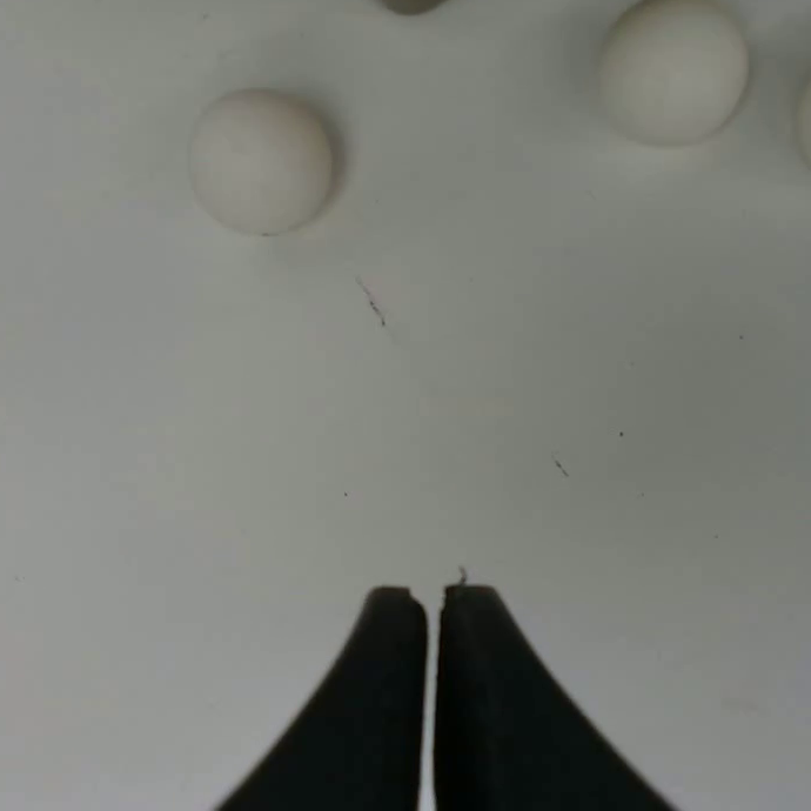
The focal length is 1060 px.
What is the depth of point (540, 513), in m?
0.290
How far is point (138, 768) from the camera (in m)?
0.288
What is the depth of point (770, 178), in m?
0.301
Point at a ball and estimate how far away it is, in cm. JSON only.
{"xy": [262, 151], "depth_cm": 28.2}
